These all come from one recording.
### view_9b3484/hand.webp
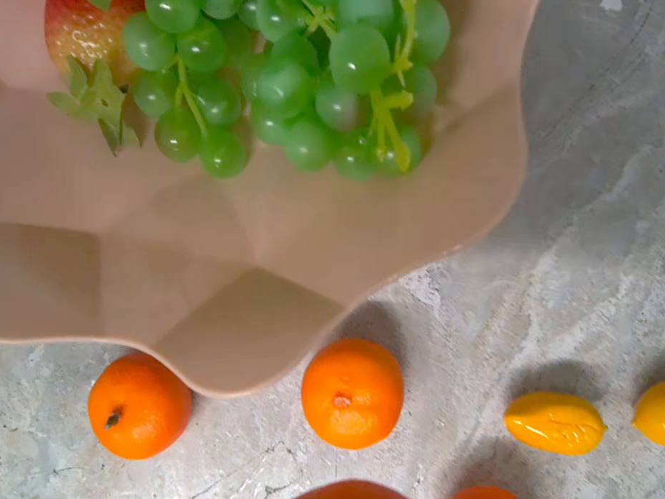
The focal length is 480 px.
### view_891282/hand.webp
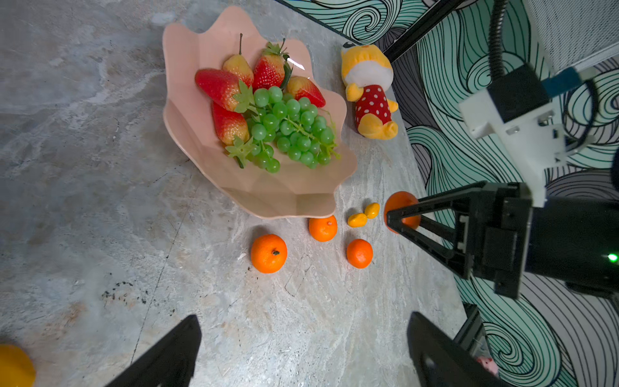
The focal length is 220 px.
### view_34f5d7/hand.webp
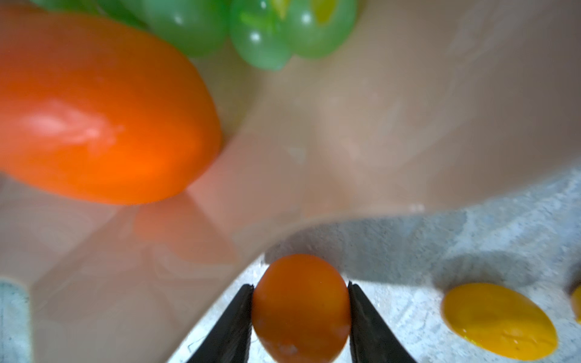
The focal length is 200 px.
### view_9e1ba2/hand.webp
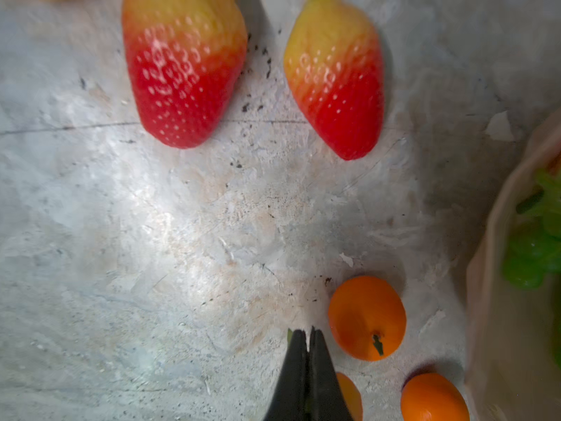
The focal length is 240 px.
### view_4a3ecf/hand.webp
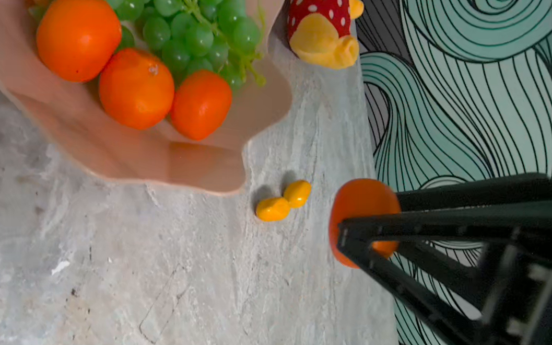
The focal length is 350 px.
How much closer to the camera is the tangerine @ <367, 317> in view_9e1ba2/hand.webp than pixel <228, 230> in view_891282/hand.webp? 0.134 m.
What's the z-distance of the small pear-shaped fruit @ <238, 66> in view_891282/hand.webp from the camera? 0.257 m.
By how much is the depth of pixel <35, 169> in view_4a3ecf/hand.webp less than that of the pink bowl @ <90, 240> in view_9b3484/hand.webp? 0.029 m.
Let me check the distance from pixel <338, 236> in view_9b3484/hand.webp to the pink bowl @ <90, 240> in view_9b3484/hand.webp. 0.101 m.
